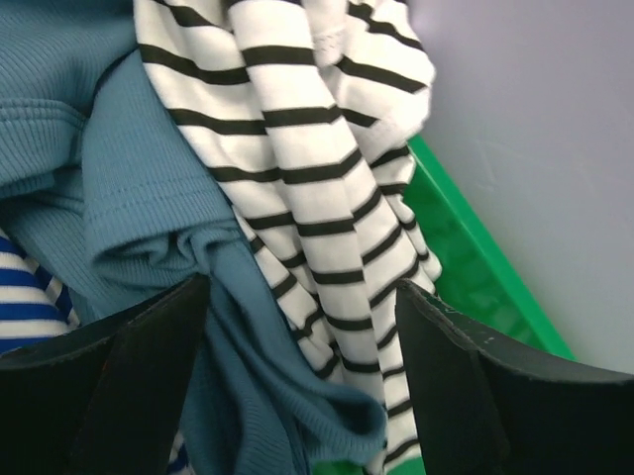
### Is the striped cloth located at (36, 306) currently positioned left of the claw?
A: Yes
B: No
A: Yes

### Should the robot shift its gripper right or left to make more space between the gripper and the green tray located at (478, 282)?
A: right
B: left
B: left

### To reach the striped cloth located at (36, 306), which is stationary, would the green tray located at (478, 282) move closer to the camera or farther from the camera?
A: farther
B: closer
B: closer

